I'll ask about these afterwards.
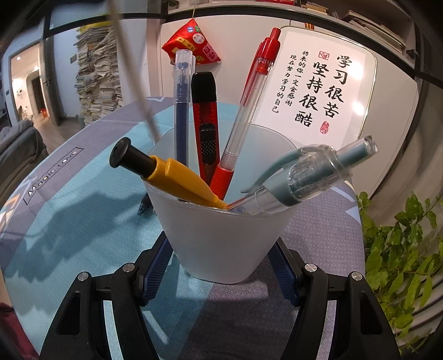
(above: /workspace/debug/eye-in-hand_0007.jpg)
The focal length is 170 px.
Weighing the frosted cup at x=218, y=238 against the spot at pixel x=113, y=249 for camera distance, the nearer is the frosted cup at x=218, y=238.
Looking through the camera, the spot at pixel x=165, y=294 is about 10.7 cm away.
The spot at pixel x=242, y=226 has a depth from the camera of 6.3 cm.
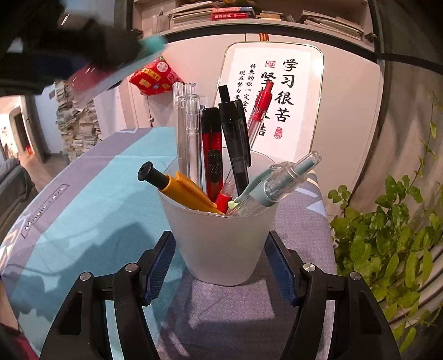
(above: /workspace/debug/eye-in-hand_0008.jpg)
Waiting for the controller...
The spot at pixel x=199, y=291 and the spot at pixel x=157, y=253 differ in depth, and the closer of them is the spot at pixel x=157, y=253.
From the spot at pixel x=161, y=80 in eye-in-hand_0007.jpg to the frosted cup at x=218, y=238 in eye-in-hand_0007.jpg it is 81.3 cm.
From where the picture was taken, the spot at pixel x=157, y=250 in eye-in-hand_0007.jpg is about 8.8 cm away.
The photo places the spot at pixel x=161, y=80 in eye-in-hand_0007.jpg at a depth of 63.5 cm.
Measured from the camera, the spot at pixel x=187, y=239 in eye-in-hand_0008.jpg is 9.7 cm away.
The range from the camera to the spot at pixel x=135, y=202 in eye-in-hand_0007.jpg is 17.0 cm.
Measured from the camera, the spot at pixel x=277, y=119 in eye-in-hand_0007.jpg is 25.5 cm away.
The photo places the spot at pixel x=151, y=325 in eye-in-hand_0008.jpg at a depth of 9.9 cm.
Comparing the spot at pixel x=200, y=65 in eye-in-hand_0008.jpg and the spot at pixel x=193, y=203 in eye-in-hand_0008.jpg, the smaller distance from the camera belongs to the spot at pixel x=193, y=203 in eye-in-hand_0008.jpg.
